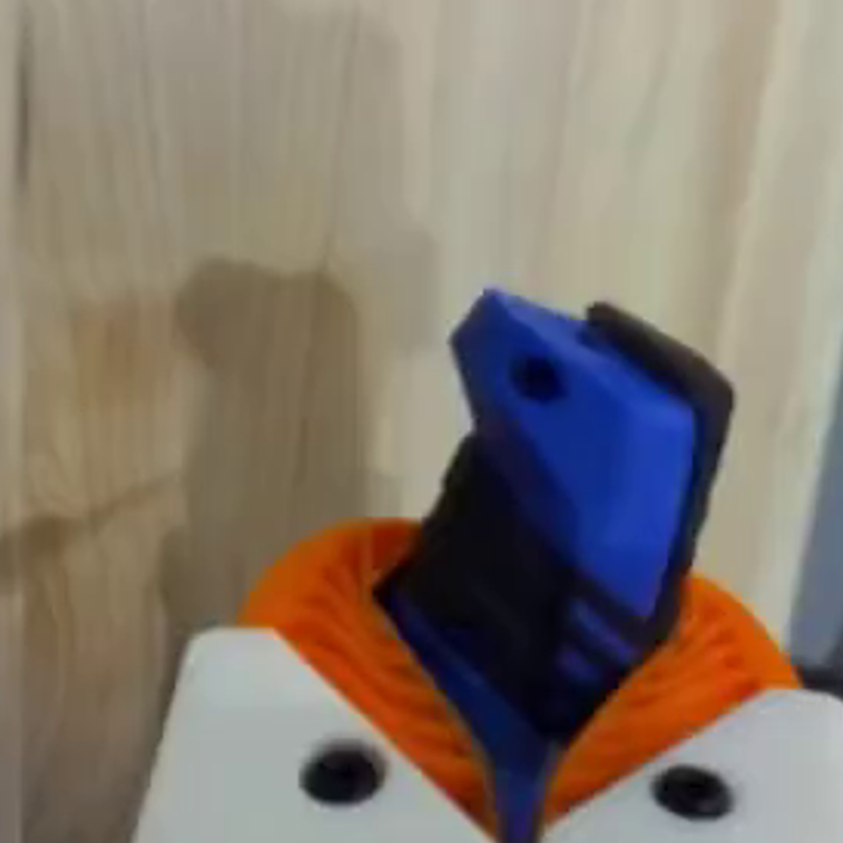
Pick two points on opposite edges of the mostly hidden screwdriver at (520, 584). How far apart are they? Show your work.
True size ≈ 4.2 cm
Edge pixels: (411, 552), (673, 630)
Size in the image = √((673 - 411)² + (630 - 552)²) = 273 px
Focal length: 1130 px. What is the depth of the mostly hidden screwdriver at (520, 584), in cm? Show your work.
Depth = focal length × true size / size in the image = 1130 × 4.2 / 273 = 17.4 cm
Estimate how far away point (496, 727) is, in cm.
16.5
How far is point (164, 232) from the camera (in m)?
0.213
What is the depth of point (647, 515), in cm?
16.4
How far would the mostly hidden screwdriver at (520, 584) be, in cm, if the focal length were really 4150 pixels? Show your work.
Depth = focal length × true size / size in the image = 4150 × 4.2 / 273 = 63.8 cm
